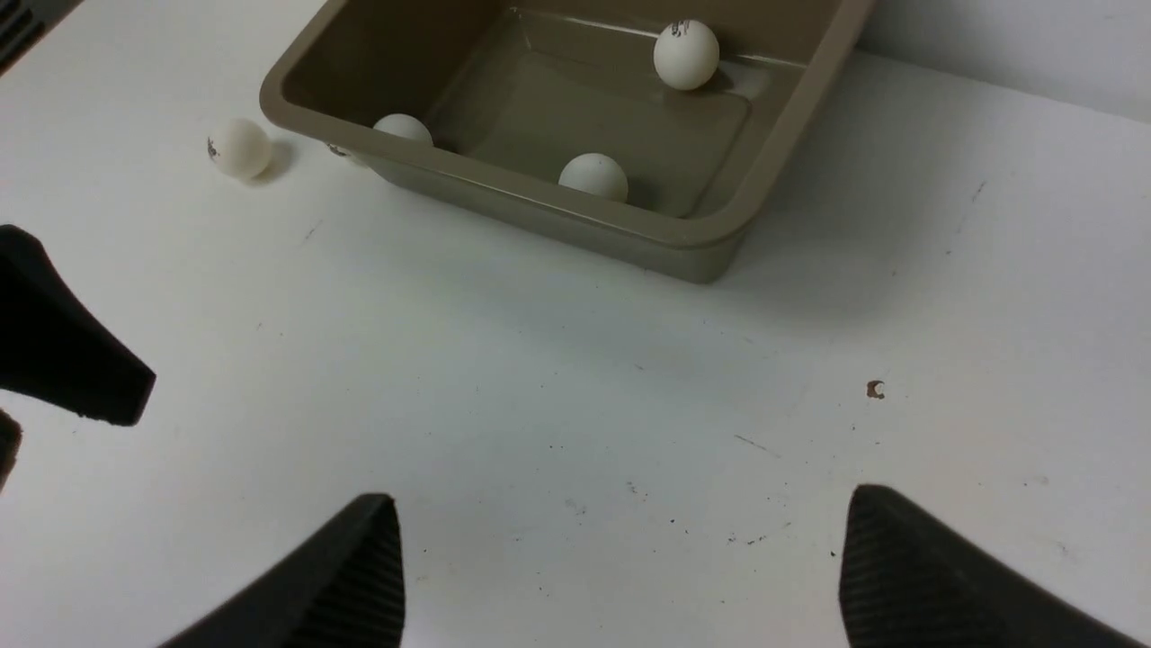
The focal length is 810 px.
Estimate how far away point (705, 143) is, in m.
0.50
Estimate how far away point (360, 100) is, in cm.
51.8
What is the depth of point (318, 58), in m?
0.49
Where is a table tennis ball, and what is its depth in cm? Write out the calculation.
Location: (593, 174)
Edges: (566, 165), (628, 183)
Span in the image = sqrt((628 - 566)^2 + (183 - 165)^2) = 65 px
Physical span: about 3.6 cm
Depth = focal length * physical span / span in the image = 810 * 3.6 / 65 = 44.9 cm
